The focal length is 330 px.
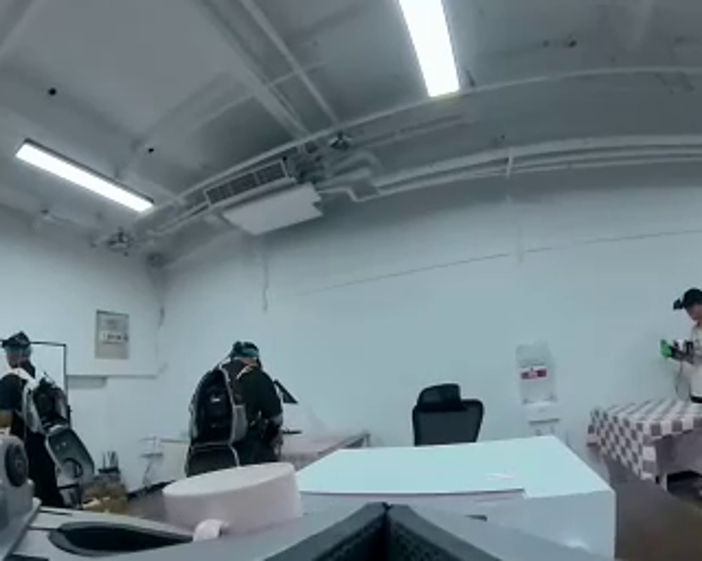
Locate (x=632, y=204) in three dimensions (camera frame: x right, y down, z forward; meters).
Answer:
(2.393, -0.779, 2.320)

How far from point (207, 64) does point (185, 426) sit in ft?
11.913

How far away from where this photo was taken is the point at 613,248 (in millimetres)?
2299

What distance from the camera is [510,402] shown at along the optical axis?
2290 mm

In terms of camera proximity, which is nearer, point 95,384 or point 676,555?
point 676,555

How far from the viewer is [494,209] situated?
9.200 feet

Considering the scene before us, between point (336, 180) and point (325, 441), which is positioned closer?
point (325, 441)

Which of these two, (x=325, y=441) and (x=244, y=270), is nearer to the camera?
(x=325, y=441)

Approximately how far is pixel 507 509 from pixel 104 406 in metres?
4.351

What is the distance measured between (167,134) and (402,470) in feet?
10.820

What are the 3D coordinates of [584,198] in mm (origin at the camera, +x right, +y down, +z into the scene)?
(1995, -805, 2511)

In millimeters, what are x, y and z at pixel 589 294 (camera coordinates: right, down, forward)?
(1899, 44, 2278)

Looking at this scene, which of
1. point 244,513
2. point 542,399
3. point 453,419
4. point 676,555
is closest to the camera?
point 244,513

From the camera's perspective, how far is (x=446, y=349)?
2628mm

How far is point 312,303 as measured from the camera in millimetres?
3275

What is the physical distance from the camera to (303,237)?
11.587 ft

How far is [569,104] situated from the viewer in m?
2.515

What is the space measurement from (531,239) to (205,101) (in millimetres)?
2896

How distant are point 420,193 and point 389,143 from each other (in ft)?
1.773

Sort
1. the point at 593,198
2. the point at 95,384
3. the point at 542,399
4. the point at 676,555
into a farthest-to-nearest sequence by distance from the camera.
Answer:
the point at 95,384, the point at 593,198, the point at 542,399, the point at 676,555

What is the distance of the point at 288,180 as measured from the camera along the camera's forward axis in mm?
2817

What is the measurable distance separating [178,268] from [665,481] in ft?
18.195

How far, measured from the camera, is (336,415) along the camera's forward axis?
2.853m
